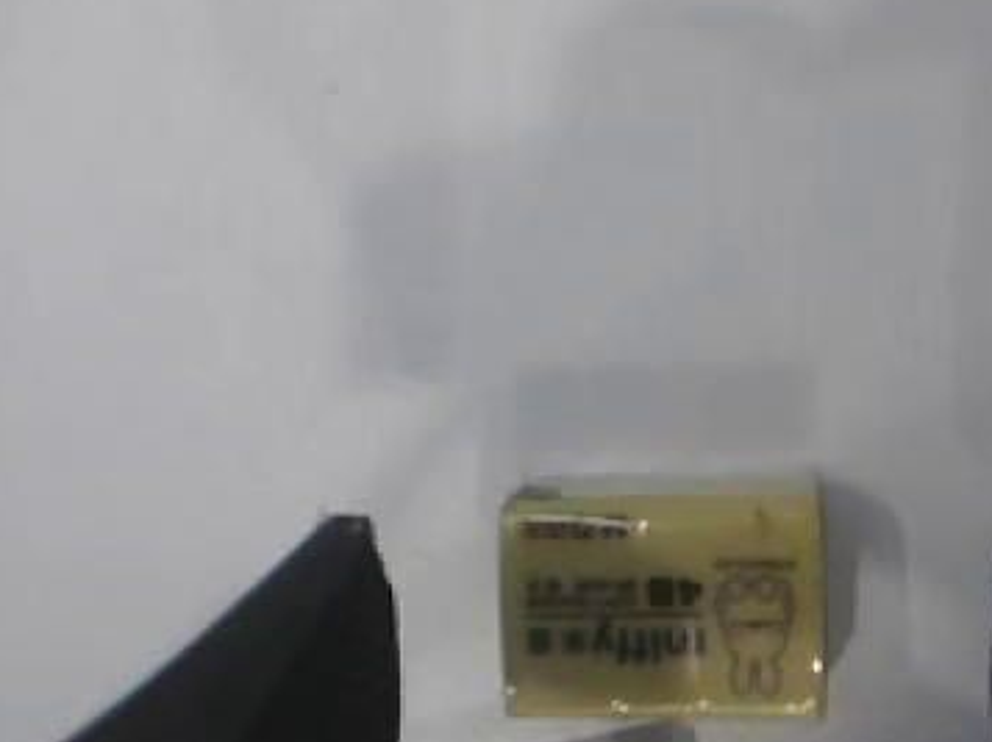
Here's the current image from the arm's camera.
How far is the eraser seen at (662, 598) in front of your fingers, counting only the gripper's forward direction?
8 mm
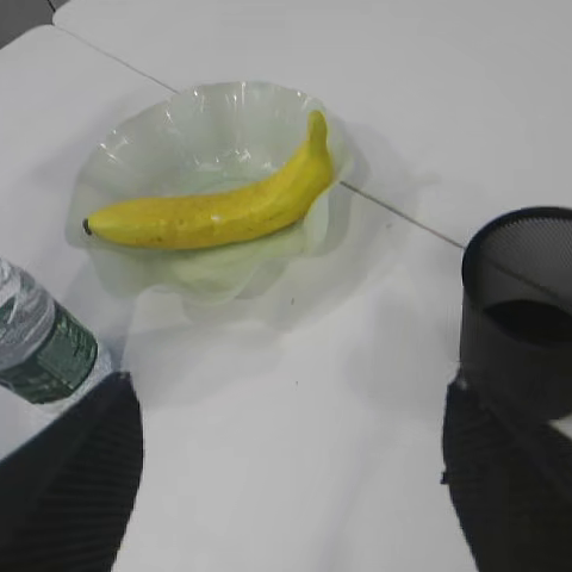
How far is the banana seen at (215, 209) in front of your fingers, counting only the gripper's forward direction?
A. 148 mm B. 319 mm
B
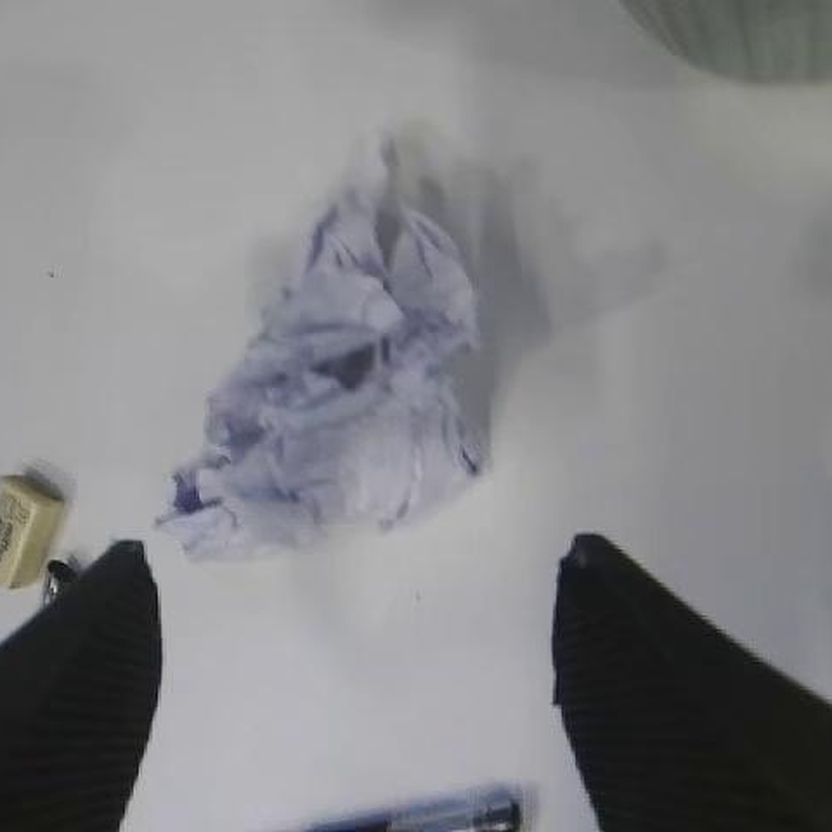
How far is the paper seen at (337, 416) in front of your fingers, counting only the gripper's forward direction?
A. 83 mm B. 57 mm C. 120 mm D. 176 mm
A
